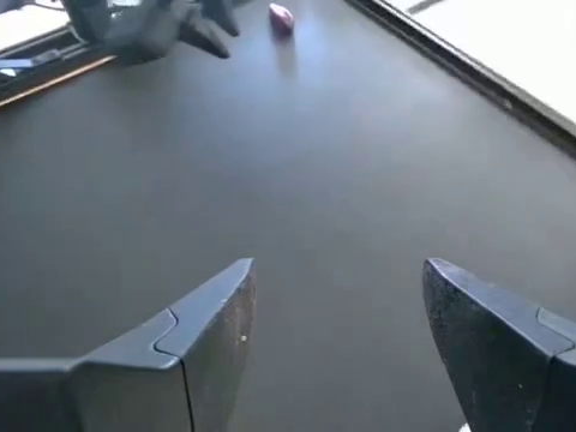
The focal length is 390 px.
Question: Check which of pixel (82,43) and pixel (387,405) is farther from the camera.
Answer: Pixel (82,43), it's more distant.

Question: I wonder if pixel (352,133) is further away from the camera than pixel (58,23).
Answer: no

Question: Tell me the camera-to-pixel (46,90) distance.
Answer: About 53.2 cm from the camera.

